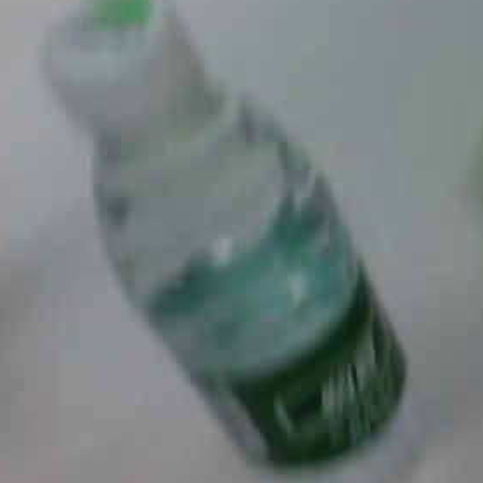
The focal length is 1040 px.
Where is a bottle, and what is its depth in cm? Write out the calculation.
Position in the image: (227, 243)
Edge pixels: (142, 315), (322, 180)
Span in the image = √((322 − 142)² + (315 − 180)²) = 225 px
Actual span ≈ 5.7 cm
Distance from the camera = focal length × actual span ÷ span in the image = 1040 × 5.7 ÷ 225 = 26.3 cm
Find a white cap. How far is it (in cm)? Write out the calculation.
Position in the image: (123, 70)
Edge pixels: (55, 93), (188, 34)
Span in the image = √((188 − 55)² + (93 − 34)²) = 145 px
Actual span ≈ 3.1 cm
Distance from the camera = focal length × actual span ÷ span in the image = 1040 × 3.1 ÷ 145 = 22.2 cm
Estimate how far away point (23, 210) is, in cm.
48.2
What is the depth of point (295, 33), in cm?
52.5
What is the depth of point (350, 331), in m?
0.282
